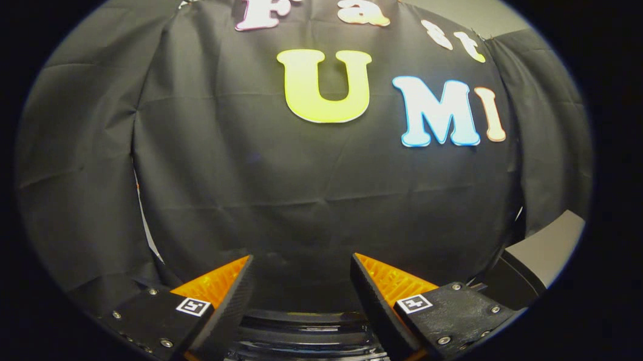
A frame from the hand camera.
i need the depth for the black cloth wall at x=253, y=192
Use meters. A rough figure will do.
0.57 meters
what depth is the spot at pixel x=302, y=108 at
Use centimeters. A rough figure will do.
58 centimeters
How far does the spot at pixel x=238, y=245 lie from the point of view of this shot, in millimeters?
571 millimeters
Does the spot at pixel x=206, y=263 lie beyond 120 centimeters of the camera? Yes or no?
no
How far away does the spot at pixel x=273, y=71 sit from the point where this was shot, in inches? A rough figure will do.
21 inches
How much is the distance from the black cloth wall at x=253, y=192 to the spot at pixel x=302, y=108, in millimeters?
329 millimeters
